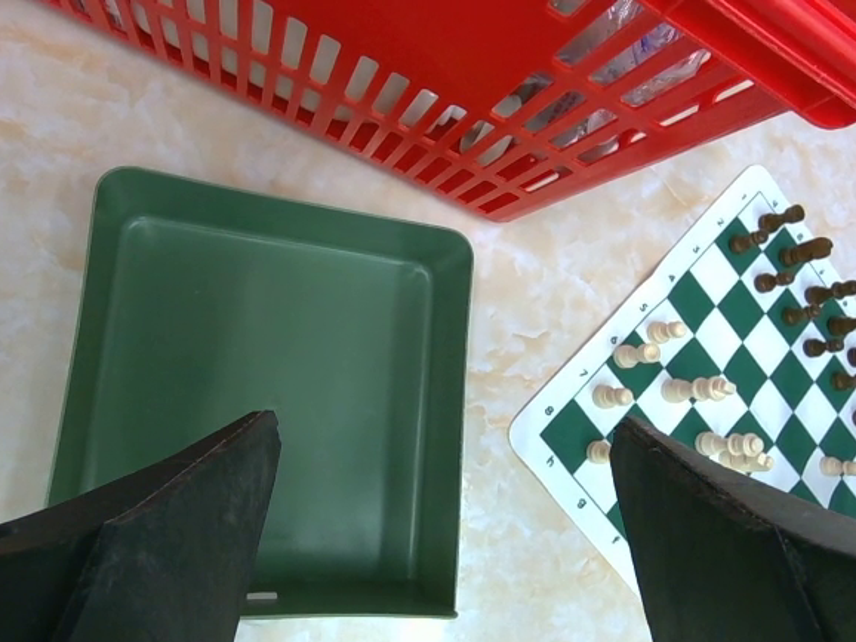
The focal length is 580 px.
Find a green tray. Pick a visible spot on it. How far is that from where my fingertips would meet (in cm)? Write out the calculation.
Where the fingertips would meet: pixel (440, 431), depth ≈ 14.9 cm
Green tray: pixel (267, 372), depth ≈ 32.4 cm
Ahead = object depth - fingertip depth = 32.4 - 14.9 = 17.5 cm
Right of the fingertips ≈ -9.6 cm
Down from the fingertips ≈ -1.0 cm
Distance = √(ahead² + right² + down²) = √(17.5² + (-9.6)² + (-1.0)²) = 20.0 cm
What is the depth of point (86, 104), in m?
0.308
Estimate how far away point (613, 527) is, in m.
0.392
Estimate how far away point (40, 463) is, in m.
0.282
